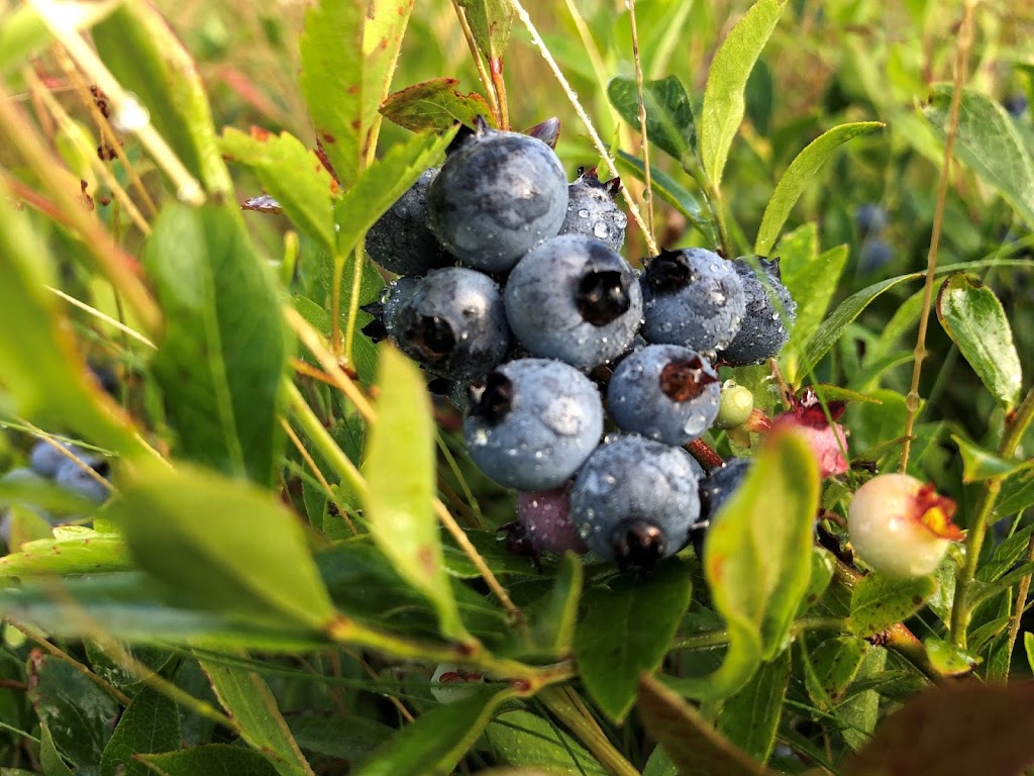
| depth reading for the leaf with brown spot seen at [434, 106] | 10.2 centimetres. |
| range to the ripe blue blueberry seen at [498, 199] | 8.8 centimetres. |
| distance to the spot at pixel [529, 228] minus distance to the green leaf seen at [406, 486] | 2.1 centimetres. |
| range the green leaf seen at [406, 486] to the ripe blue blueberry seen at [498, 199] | 2.7 centimetres. |
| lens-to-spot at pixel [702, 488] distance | 8.9 centimetres. |
